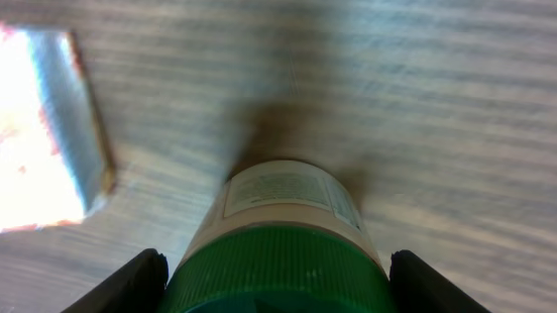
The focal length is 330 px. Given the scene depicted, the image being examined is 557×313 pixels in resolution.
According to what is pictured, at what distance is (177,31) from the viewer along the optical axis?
129 millimetres

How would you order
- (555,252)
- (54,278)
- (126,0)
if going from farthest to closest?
(54,278), (555,252), (126,0)

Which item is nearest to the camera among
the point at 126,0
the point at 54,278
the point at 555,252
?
the point at 126,0

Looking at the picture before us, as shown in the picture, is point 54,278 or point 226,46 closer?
point 226,46

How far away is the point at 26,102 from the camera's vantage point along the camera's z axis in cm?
11.5

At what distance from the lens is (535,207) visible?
14.2 cm

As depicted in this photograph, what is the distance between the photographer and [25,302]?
0.183 metres

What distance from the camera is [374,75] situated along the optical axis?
5.07 inches

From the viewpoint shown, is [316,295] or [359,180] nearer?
[316,295]

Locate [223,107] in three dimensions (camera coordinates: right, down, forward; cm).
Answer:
(-2.3, -2.1, 13.8)

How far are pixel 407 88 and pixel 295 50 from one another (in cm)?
4.7

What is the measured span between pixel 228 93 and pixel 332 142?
48 mm

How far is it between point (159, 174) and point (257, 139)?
49 millimetres

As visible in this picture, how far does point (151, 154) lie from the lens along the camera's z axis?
148mm

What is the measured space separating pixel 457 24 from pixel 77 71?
0.151 metres

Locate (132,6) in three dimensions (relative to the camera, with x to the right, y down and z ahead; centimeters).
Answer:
(-5.7, -5.9, 12.8)

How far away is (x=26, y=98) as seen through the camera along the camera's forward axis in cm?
11.5

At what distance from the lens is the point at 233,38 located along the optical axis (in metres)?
0.129

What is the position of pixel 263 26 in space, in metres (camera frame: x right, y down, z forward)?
(-0.006, -0.051, 0.126)

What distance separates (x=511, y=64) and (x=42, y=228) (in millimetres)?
224

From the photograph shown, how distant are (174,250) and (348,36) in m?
0.128

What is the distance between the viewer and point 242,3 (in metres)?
0.124
